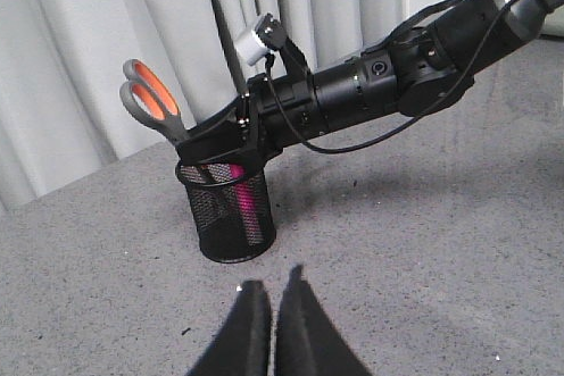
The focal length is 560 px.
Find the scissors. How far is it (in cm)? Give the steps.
Pixel: (158, 113)
Opposite edges: (123, 70), (182, 141)
Apparent size = √((182 − 123)² + (141 − 70)²) = 92 px
Physical size ≈ 7.9 cm
Distance = focal length × physical size / apparent size = 560 × 7.9 / 92 = 48.1 cm
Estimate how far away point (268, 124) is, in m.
0.492
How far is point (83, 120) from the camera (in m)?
0.740
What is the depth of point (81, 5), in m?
0.678
